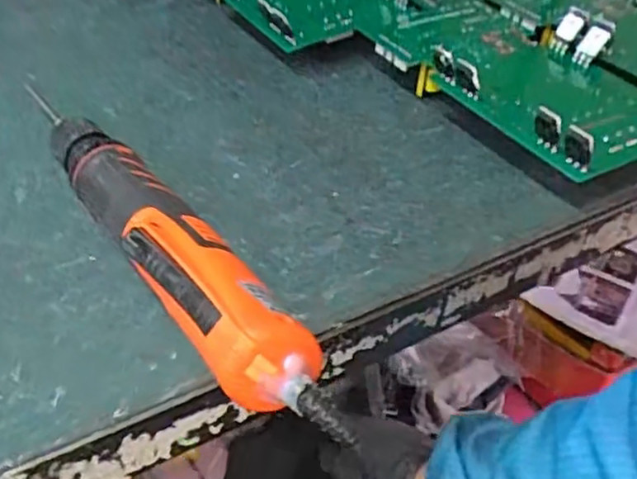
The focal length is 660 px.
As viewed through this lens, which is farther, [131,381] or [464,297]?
[464,297]

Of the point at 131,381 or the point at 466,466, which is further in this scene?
the point at 466,466

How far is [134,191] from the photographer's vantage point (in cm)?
34.2

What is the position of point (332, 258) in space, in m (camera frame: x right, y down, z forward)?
(0.008, 0.011, 0.366)

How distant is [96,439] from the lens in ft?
0.900

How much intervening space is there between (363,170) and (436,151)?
6.0cm

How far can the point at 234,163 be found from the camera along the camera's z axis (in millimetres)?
440

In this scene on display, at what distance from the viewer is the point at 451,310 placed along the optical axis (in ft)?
1.192

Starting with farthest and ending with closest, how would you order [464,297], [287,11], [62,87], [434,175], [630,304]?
[630,304]
[287,11]
[62,87]
[434,175]
[464,297]

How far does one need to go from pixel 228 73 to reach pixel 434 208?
23.2cm

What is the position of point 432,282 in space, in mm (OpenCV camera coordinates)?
(60, 22, 347)

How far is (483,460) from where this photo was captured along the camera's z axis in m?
0.438

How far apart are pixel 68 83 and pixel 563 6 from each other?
426 mm

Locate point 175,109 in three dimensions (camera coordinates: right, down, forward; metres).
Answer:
(-0.107, -0.097, 0.497)

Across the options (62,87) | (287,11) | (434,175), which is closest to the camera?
(434,175)

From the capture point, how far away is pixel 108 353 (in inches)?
12.23

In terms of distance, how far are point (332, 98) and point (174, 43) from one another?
17.0 centimetres

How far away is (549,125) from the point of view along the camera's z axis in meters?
0.382

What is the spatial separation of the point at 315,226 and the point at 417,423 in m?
0.368

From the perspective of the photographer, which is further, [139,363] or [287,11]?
[287,11]

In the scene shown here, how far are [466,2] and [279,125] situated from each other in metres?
0.244

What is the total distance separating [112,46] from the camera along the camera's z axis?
22.74 inches

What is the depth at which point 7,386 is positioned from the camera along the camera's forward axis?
29.3cm
